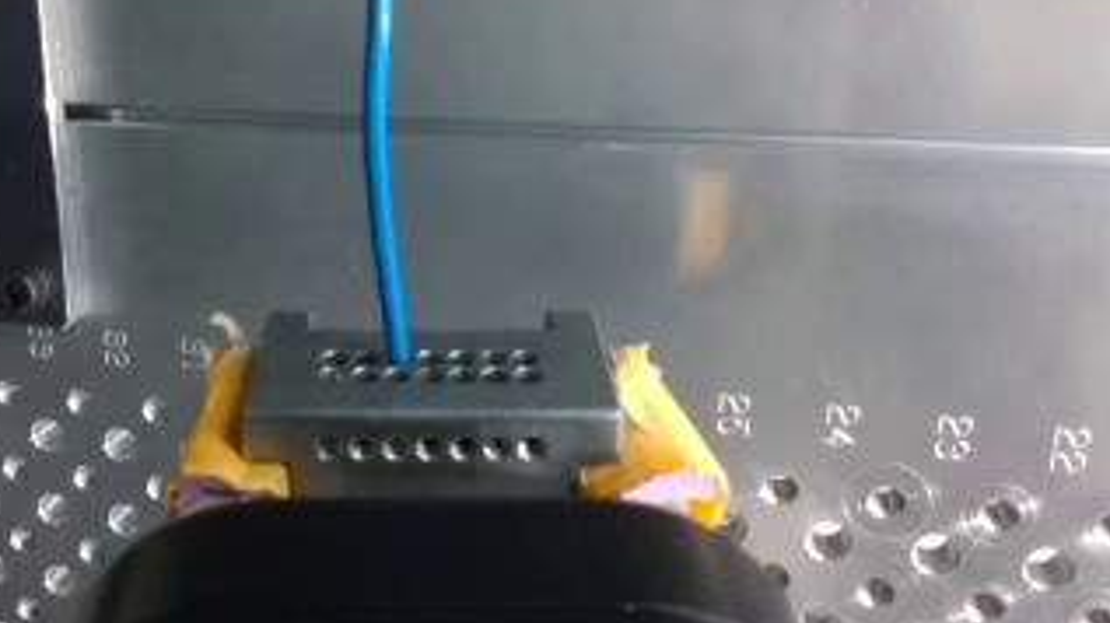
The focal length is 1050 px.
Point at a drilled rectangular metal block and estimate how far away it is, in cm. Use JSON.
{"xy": [481, 421], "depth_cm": 11.0}
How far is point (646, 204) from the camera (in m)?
0.21
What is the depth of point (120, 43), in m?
0.23
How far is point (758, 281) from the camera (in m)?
0.20
